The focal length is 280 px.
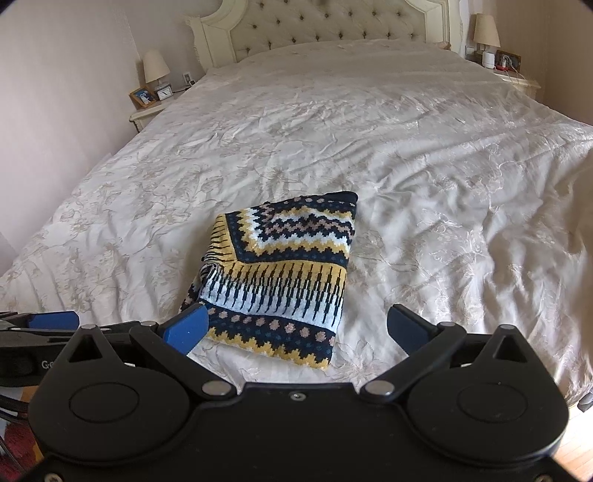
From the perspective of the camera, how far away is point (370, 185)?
1.623 ft

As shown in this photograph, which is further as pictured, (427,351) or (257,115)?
(257,115)

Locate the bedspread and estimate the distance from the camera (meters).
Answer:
(444, 167), 0.494 meters

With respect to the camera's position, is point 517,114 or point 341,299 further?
point 517,114

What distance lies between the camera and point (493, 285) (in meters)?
0.32

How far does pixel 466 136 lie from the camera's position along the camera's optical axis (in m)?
0.56

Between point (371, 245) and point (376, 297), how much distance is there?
0.09 meters

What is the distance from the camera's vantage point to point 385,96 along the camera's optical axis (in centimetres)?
80.8

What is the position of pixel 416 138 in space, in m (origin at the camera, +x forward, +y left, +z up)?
(0.584, -0.278, 0.260)

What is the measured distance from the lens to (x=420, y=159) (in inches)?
20.59

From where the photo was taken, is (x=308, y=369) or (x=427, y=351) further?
(x=308, y=369)

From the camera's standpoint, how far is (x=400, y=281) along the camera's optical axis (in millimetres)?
351

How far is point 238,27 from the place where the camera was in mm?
1339

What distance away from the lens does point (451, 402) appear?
0.05 meters

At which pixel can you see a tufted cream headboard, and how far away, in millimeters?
[333,26], 1297 millimeters

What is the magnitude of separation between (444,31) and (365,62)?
779 millimetres

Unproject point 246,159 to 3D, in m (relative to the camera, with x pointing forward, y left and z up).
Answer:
(0.633, 0.130, 0.211)

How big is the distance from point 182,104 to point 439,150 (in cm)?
114.8
